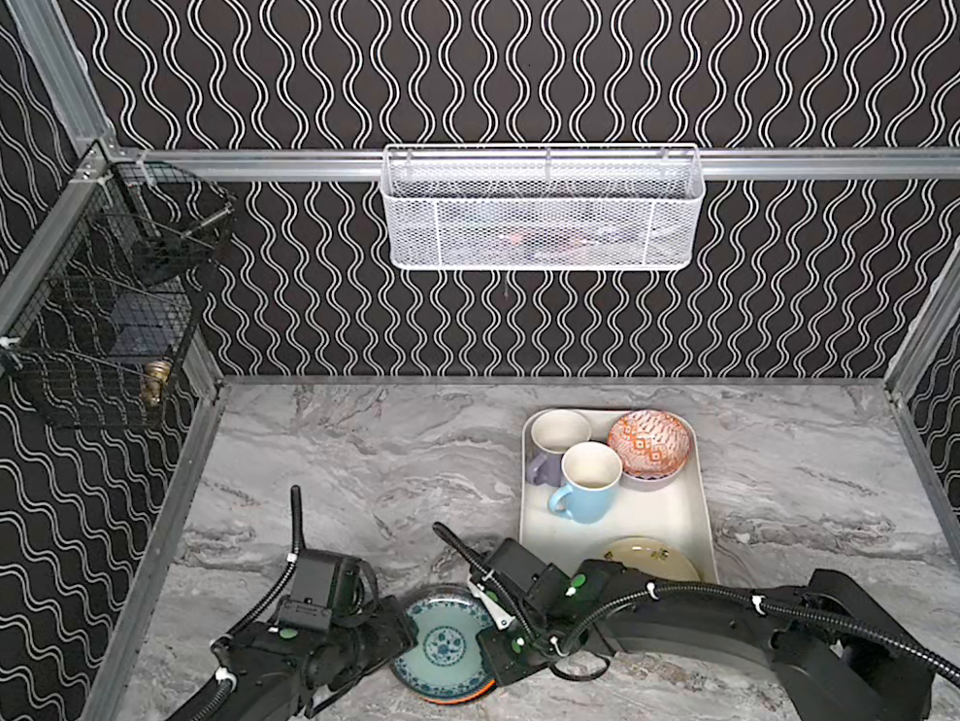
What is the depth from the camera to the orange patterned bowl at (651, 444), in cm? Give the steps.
Actual size ≈ 11.4 cm
Opposite edges: (612, 444), (690, 444)
Apparent size = 690 - 612 = 78 px
Focal length ≈ 720 px
Depth = focal length * actual size / apparent size = 720 * 11.4 / 78 = 105.2 cm
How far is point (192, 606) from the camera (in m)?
0.980
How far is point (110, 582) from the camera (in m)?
0.979
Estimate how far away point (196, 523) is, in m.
1.051
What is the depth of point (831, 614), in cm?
54.0
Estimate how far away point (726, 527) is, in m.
1.049
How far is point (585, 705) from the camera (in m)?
0.886
